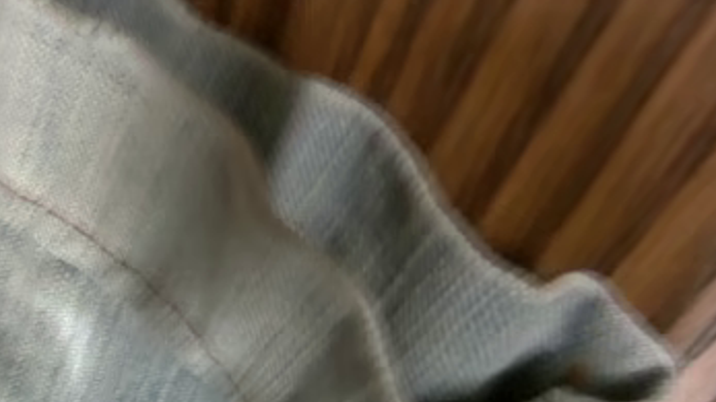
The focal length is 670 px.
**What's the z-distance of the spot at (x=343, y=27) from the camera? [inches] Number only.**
2.7

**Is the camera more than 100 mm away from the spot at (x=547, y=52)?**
no

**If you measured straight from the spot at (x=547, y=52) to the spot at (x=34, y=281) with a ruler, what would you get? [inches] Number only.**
2.9

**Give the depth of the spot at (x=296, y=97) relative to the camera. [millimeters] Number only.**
72

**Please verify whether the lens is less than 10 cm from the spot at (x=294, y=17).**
yes

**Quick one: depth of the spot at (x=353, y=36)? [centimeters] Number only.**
7.0

